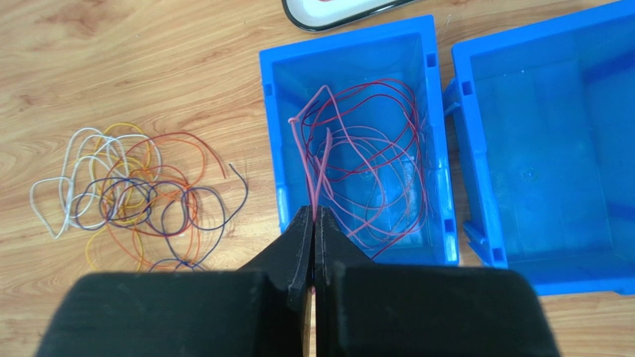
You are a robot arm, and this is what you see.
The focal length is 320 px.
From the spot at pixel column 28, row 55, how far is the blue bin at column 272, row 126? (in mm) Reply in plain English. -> I get 480 millimeters.
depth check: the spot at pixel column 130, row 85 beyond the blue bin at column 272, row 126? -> yep
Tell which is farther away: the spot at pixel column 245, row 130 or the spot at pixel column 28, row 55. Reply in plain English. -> The farther one is the spot at pixel column 28, row 55.
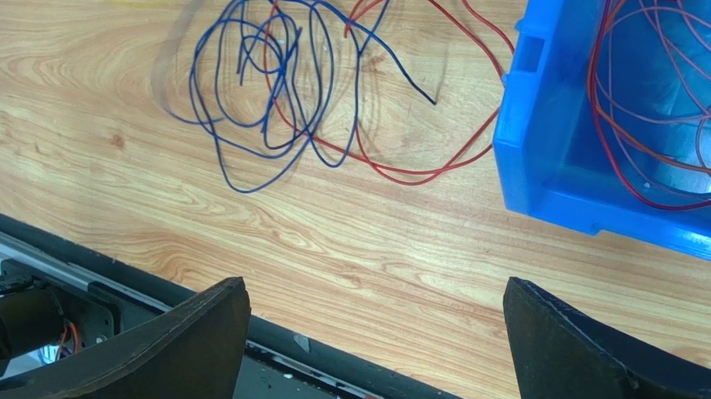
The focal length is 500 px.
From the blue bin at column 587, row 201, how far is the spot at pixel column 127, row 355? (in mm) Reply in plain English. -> I get 191 millimeters.
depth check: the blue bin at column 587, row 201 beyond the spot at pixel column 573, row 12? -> yep
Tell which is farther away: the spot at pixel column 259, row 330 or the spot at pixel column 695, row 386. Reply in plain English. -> The farther one is the spot at pixel column 259, row 330.
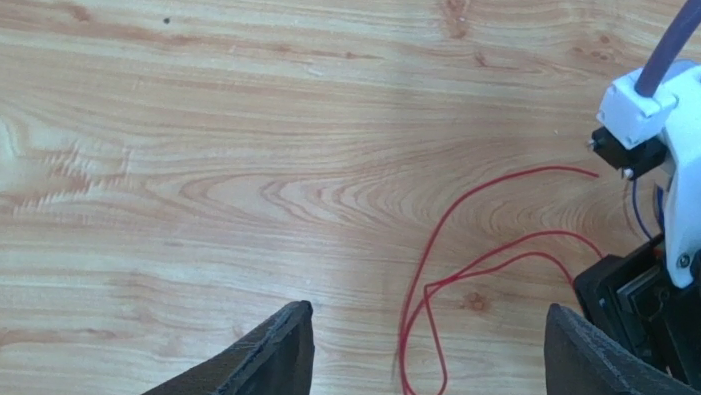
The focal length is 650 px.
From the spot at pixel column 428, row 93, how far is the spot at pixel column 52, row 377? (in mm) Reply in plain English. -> I get 256 millimeters.
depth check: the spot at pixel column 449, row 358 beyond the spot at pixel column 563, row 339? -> yep
